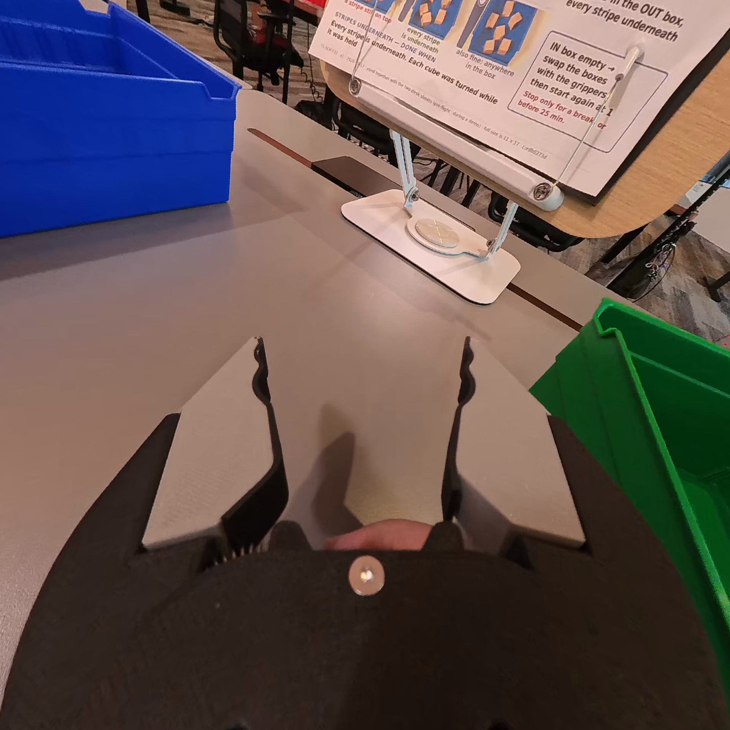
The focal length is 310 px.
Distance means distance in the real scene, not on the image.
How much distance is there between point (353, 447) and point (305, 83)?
14.832 feet

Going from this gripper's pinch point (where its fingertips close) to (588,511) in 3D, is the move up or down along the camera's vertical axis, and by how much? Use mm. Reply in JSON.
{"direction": "down", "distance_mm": 45}

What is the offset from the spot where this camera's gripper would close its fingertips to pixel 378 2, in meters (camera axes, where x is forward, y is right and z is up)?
(0.104, 0.012, 0.289)

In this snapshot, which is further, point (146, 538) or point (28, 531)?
point (28, 531)

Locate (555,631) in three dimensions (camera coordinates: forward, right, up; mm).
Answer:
(44, 27, -38)

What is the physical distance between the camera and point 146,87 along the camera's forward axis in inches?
8.56

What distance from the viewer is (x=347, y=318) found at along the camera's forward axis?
0.273 metres

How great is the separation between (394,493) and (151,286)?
23.3 centimetres

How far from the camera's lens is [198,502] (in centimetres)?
6.4

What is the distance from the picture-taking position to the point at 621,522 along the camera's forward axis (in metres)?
0.062

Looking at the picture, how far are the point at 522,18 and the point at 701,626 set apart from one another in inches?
13.37

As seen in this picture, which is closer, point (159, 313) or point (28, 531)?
point (28, 531)

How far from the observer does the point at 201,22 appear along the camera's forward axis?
398.9cm

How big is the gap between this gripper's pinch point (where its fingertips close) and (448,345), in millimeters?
157

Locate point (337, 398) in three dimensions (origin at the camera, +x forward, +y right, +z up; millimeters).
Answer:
(218, -19, -24)

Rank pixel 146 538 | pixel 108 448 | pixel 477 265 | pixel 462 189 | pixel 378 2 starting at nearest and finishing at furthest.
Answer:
pixel 146 538 → pixel 108 448 → pixel 378 2 → pixel 477 265 → pixel 462 189

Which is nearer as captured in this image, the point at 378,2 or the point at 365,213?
the point at 378,2

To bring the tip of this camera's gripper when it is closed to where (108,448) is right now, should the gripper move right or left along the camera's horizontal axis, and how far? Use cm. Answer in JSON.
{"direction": "left", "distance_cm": 13.4}

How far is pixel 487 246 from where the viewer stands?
0.403 m

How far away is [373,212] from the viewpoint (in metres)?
0.408

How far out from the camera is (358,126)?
1966mm

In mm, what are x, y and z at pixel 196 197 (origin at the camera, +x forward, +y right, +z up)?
(304, -167, 167)

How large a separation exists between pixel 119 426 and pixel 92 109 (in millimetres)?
214

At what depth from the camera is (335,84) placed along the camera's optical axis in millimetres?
299

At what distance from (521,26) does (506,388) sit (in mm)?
286

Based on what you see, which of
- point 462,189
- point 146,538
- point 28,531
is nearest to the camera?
point 146,538

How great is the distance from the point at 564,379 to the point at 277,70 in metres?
3.431
